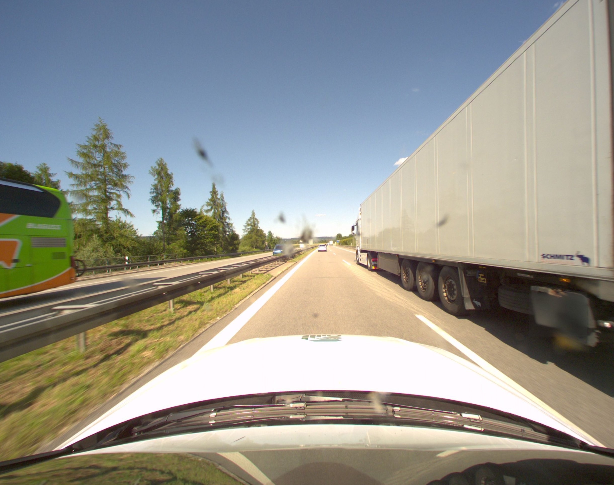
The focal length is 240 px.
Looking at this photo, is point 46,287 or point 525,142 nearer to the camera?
point 525,142

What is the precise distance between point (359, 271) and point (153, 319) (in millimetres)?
9712

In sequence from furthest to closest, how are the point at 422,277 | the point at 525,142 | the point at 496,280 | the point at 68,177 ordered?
the point at 68,177, the point at 422,277, the point at 496,280, the point at 525,142

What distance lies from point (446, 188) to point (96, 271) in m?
13.3

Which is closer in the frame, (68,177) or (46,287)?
(46,287)

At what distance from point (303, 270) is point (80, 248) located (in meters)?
9.54

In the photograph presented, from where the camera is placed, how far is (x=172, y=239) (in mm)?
32188

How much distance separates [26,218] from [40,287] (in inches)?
90.9

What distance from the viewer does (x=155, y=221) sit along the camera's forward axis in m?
33.4

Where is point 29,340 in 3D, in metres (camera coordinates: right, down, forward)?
(-2.87, 1.01, 2.67)

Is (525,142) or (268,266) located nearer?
(525,142)

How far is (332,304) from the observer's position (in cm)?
603

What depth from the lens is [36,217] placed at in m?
8.64

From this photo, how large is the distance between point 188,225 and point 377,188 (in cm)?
3173

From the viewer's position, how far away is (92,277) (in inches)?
411

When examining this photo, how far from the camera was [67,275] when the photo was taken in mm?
9490

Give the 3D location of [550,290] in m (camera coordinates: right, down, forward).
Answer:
(3.45, 0.68, 3.27)

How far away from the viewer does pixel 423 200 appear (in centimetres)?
597

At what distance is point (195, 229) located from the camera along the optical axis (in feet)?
114

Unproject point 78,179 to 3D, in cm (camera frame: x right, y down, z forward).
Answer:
(-2154, -588, 2408)

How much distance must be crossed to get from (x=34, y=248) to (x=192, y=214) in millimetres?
28640

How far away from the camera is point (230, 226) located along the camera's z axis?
49.0 metres

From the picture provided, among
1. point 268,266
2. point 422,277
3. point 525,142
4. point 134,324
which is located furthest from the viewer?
point 268,266
